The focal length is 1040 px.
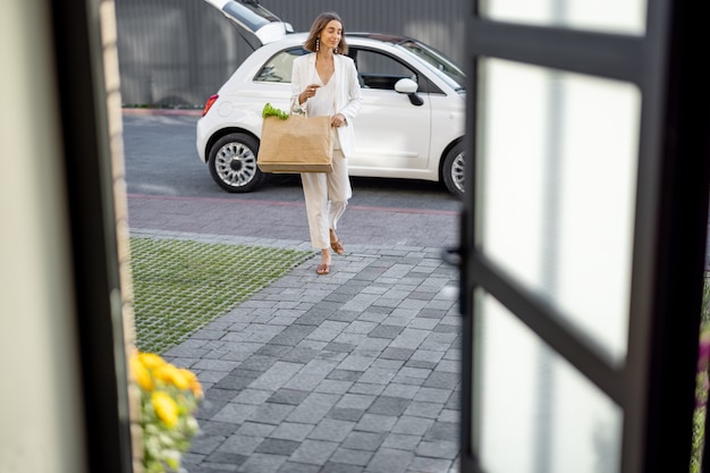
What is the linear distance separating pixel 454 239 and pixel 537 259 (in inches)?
254

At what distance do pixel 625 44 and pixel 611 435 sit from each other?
101 cm

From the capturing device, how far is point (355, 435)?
17.4 feet

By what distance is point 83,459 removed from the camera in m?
3.24

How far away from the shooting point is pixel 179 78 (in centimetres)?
2028

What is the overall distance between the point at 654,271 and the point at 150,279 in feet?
21.0

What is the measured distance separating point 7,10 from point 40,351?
0.98m

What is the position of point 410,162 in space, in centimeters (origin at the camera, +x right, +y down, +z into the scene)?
(60, -80, 1125)

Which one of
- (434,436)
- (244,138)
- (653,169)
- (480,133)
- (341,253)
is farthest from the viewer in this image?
(244,138)

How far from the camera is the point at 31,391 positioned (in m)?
3.05

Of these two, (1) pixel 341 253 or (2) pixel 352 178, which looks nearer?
(1) pixel 341 253

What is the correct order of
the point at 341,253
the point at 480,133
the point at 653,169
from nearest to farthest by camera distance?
the point at 653,169 → the point at 480,133 → the point at 341,253

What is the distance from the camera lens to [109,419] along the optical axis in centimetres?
319

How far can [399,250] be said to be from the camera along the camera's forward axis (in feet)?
30.1

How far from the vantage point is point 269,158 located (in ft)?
26.7

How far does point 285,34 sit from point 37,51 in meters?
9.73

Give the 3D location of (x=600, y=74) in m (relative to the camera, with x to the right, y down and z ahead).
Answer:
(0.60, -0.39, 2.52)

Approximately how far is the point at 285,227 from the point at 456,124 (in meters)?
2.21

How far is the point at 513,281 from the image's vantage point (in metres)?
3.12

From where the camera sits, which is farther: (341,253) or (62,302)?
(341,253)

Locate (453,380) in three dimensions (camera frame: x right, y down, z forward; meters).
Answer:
(0.57, 0.84, 6.04)

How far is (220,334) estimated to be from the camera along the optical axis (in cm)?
693

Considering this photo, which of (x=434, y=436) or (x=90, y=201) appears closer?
(x=90, y=201)
